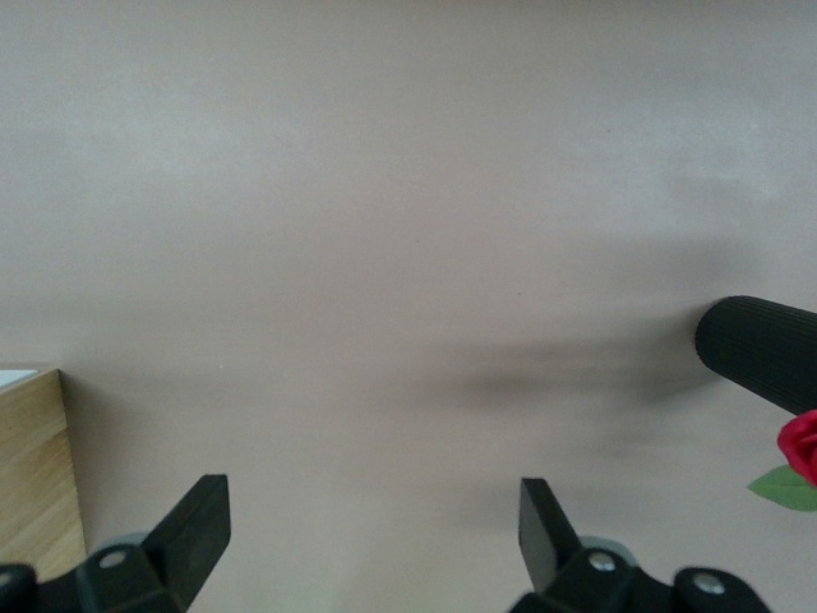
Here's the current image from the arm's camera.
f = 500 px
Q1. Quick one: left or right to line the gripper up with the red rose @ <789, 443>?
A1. right

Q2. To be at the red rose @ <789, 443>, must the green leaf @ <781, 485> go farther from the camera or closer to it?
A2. closer

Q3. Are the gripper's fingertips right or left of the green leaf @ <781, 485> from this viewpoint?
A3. left

